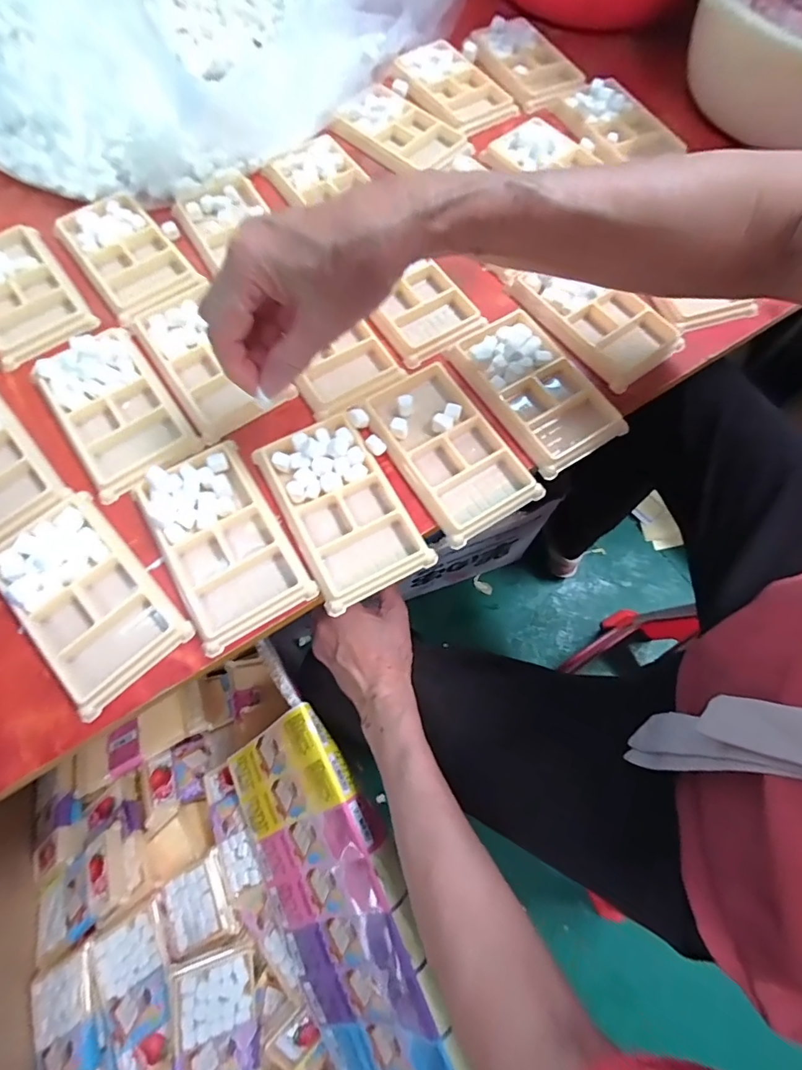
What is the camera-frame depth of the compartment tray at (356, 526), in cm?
34.0
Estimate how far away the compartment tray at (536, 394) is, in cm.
37.6
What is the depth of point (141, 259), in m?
0.411
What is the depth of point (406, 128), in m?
0.472
